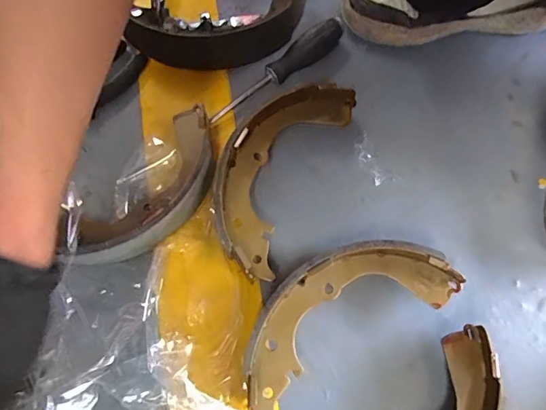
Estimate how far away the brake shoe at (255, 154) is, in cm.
45.5
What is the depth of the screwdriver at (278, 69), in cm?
51.2
